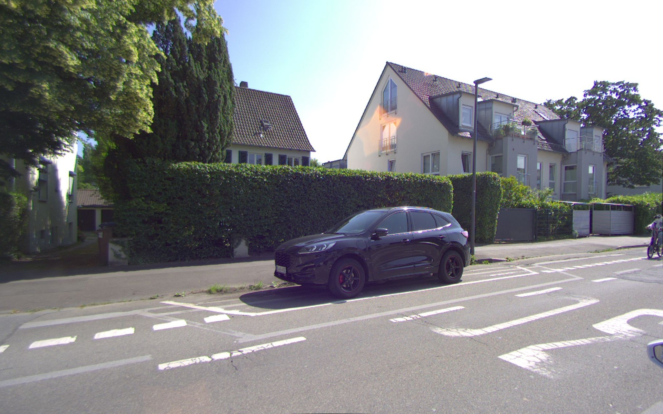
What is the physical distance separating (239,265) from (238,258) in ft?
3.08

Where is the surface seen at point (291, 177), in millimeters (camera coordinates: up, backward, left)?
(968, -10740, 1353)

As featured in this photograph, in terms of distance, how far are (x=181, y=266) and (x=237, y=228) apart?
2009mm

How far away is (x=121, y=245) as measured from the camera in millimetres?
8663

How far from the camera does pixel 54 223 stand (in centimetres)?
1626

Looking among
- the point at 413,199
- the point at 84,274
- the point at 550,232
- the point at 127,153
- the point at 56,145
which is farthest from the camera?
the point at 550,232

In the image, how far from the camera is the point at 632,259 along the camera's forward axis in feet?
35.0

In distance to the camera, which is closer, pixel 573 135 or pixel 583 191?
pixel 583 191

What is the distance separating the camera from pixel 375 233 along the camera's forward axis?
21.2 ft

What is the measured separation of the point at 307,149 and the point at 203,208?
56.6 ft

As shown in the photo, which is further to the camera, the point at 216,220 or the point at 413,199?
the point at 413,199

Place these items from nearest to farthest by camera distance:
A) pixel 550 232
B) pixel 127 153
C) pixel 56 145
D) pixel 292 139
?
pixel 127 153
pixel 56 145
pixel 550 232
pixel 292 139

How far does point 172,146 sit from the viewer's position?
9.24m

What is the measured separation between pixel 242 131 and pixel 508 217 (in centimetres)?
1770

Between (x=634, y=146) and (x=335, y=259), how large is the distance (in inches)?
1592

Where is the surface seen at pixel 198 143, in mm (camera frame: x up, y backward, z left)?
(1776, -9534, 3801)

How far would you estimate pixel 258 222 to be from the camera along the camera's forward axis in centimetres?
1055

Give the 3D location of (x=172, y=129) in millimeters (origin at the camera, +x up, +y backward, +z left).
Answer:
(2041, -9057, 4304)

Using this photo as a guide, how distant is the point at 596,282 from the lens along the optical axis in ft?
23.5

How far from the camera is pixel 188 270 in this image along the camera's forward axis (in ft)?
26.9

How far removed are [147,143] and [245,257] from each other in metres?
3.89

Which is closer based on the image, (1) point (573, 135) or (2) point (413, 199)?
(2) point (413, 199)

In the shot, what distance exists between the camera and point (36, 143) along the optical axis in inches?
345
